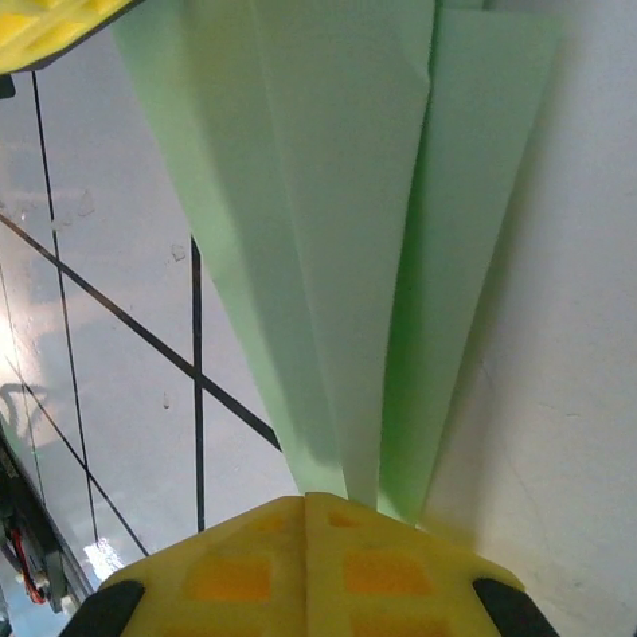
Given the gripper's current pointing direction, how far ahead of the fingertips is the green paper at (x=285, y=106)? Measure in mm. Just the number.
16

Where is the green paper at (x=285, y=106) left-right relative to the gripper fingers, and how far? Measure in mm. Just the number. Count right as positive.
-3

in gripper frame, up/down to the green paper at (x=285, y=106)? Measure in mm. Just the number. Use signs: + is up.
67

